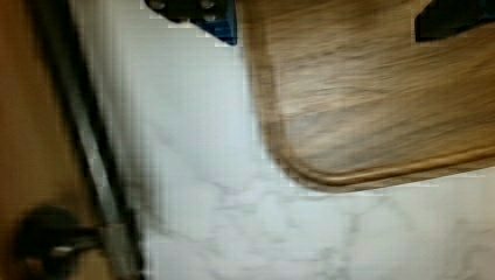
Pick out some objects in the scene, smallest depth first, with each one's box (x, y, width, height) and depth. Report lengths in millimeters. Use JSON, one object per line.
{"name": "black metal rod", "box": [25, 0, 117, 279], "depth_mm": 182}
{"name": "wooden tray", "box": [240, 0, 255, 191], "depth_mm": 254}

